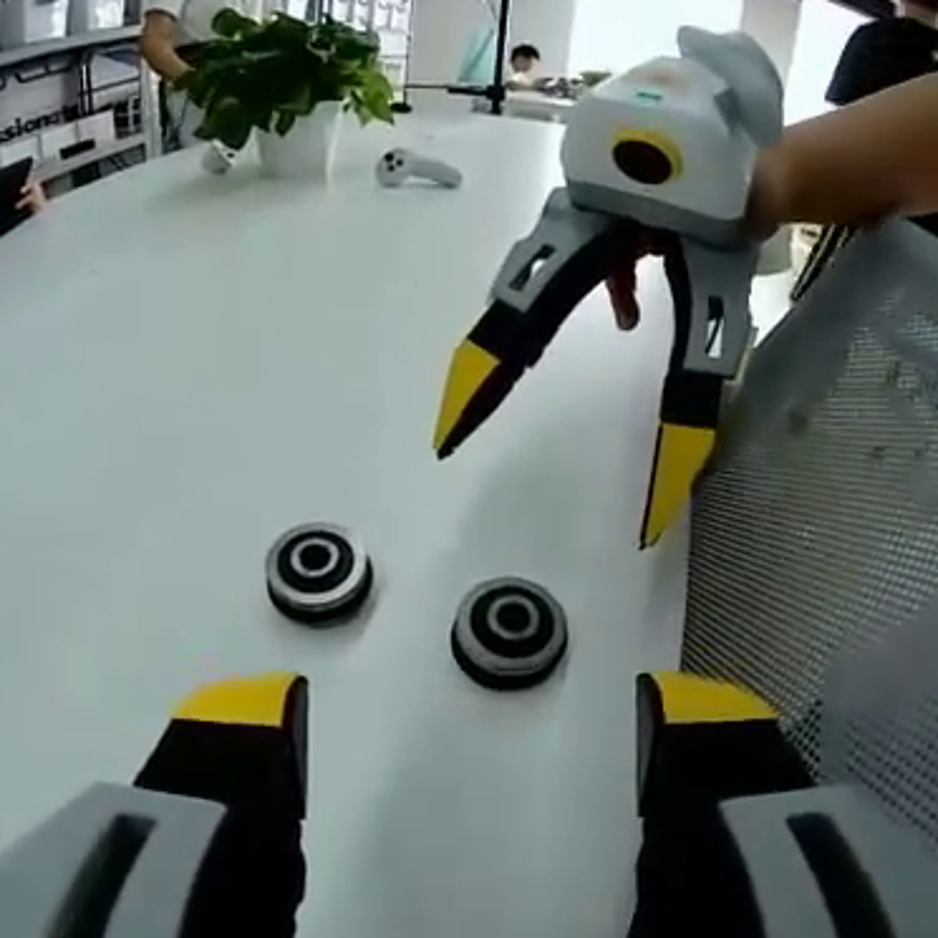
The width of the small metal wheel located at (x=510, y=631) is 4.3cm.
